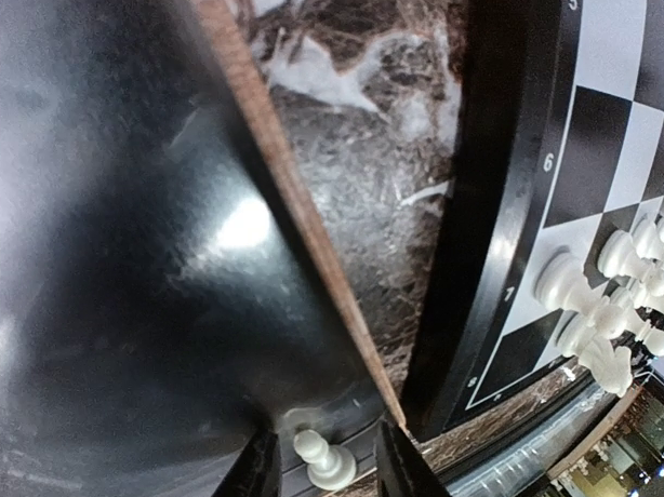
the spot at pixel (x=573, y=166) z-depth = 6.8 cm
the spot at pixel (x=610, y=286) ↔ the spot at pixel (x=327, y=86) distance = 13.2 cm
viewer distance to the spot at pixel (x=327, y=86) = 5.6 cm
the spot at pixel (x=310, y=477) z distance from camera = 10.5 cm
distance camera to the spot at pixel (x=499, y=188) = 6.5 cm
